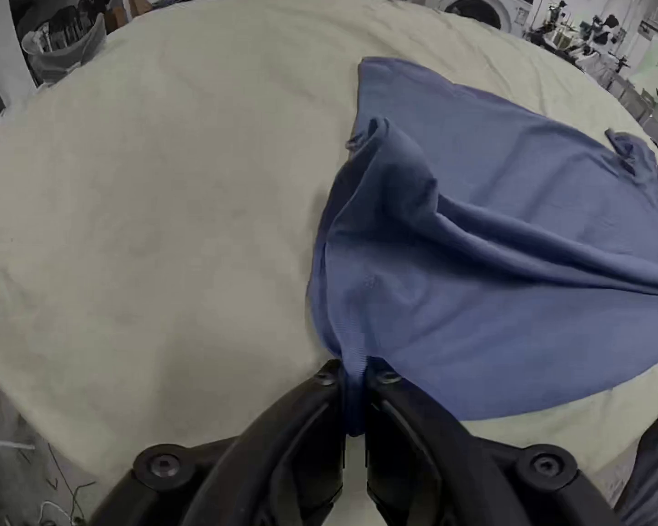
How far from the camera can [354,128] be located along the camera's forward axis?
172 millimetres

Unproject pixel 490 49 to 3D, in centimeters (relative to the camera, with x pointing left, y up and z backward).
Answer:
(-30.7, 41.4, -31.9)

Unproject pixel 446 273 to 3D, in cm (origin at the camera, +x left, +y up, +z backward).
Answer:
(-7.7, -0.8, -16.0)

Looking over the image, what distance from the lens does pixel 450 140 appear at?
188mm

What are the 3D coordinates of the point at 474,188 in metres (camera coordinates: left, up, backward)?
(-0.112, 0.057, -0.175)

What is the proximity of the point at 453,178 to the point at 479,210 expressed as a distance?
3.3 centimetres

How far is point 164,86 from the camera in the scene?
7.23 inches

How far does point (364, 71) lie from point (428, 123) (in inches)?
3.39

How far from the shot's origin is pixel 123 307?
0.383 ft

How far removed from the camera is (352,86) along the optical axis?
194mm

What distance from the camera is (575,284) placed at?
0.519 ft

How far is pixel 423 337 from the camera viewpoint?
0.147 meters

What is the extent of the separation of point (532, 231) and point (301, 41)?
31.4cm

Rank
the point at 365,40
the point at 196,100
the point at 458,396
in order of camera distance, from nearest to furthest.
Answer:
the point at 458,396
the point at 196,100
the point at 365,40

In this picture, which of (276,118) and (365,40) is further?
(365,40)

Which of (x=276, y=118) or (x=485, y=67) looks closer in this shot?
(x=276, y=118)

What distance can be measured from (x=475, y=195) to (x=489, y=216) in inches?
0.89

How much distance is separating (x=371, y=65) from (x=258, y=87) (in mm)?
117

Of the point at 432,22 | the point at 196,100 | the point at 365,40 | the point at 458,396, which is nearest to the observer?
the point at 458,396

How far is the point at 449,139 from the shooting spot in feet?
0.619

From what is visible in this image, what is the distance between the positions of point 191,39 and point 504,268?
454 mm

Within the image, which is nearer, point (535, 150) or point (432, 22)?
point (535, 150)

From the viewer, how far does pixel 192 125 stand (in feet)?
0.529
